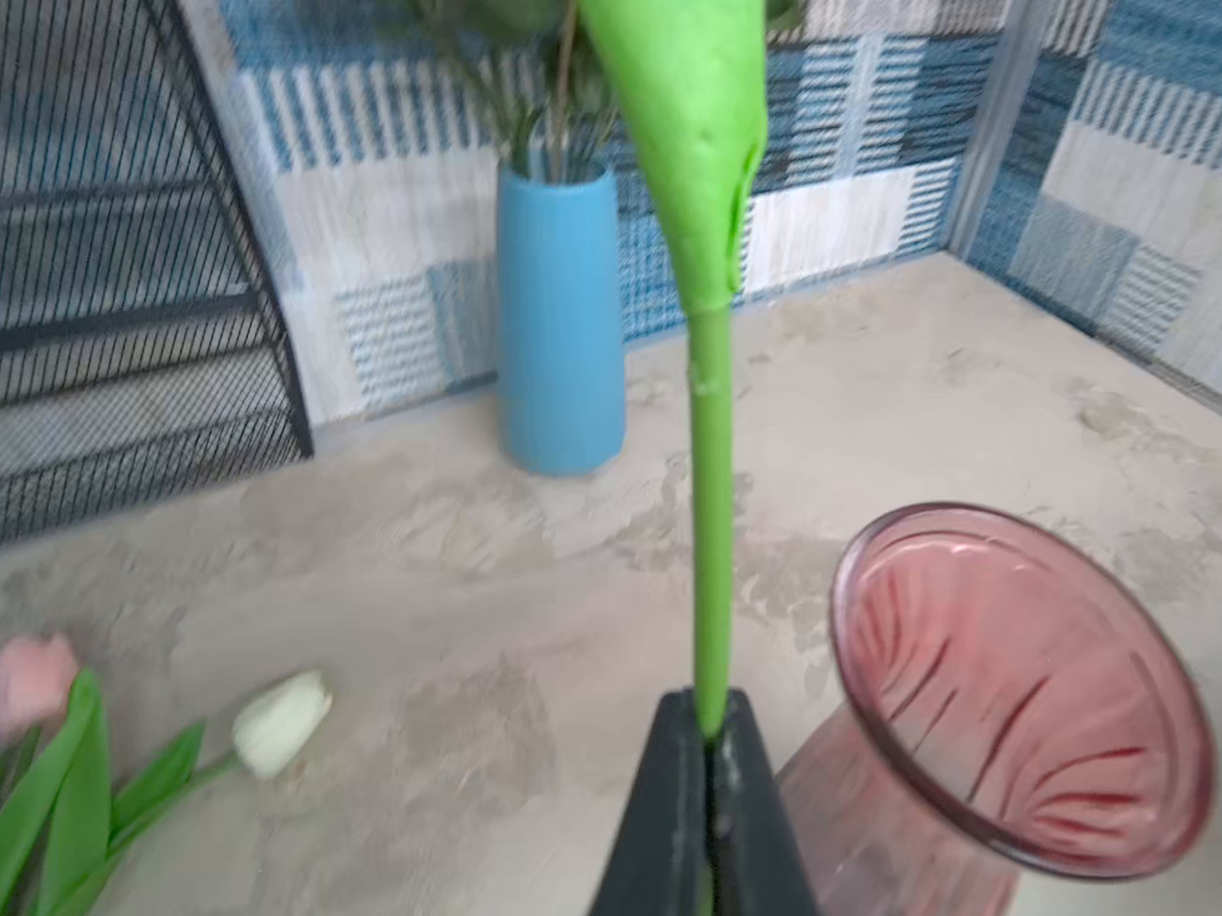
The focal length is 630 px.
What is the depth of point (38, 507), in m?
0.423
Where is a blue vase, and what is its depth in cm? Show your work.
Position in the image: (558, 221)
Endpoints: (500, 322), (620, 322)
Span in the image = 620 - 500 = 120 px
Physical span ≈ 7.9 cm
Depth = focal length · physical span / span in the image = 630 · 7.9 / 120 = 41.5 cm
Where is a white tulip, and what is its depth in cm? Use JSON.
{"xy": [276, 723], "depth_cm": 32.5}
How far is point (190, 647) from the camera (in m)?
0.370
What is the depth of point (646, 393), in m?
0.581
